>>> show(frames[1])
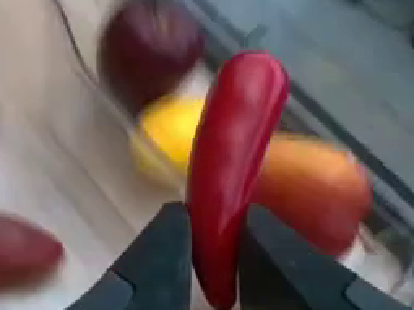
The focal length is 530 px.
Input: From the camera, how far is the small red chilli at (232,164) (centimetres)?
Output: 11.2 cm
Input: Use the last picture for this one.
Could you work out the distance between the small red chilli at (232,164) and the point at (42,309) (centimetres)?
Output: 21.0 cm
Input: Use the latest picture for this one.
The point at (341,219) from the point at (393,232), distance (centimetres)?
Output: 11.0 cm
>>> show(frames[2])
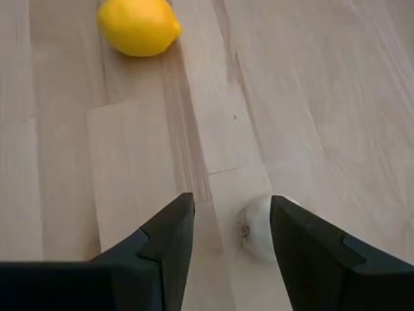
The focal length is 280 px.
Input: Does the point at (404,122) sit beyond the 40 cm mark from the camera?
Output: no
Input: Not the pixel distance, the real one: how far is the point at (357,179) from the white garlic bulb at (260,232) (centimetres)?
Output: 8.7 cm
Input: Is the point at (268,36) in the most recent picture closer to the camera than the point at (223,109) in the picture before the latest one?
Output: no
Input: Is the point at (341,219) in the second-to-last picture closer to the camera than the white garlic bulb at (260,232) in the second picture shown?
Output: no
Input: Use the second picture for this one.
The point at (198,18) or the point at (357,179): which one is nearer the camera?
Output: the point at (357,179)
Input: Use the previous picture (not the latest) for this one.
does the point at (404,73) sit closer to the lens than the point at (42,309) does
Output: no
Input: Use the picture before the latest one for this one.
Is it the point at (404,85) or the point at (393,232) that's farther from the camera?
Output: the point at (404,85)
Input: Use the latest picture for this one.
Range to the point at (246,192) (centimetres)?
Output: 22.1 cm
